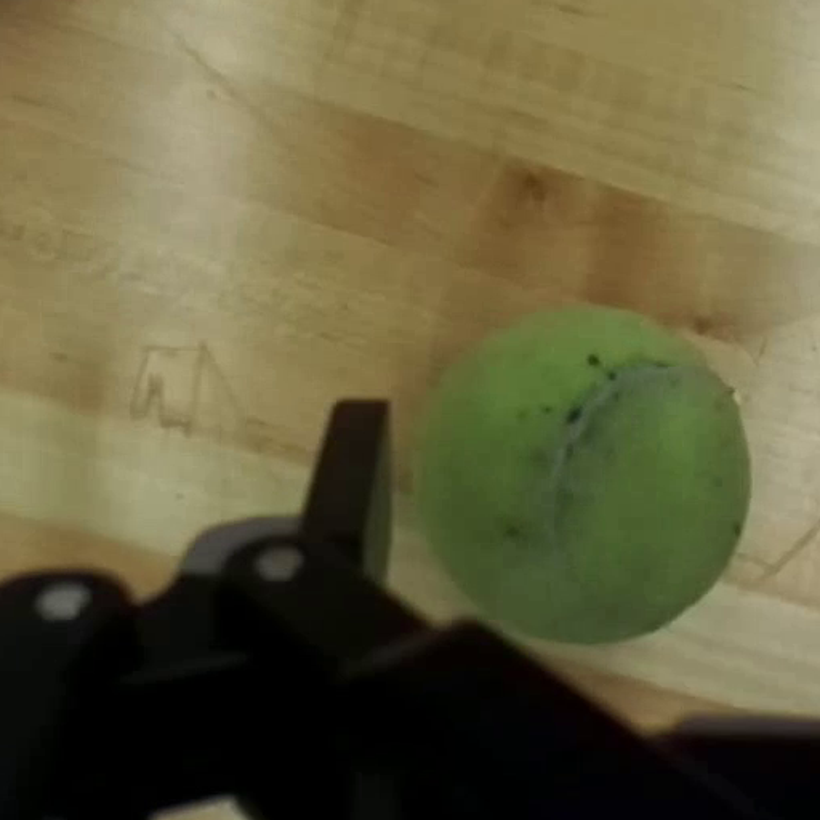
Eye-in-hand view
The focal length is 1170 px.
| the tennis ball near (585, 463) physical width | 6.3 centimeters |
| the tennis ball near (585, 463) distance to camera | 20.7 centimeters |
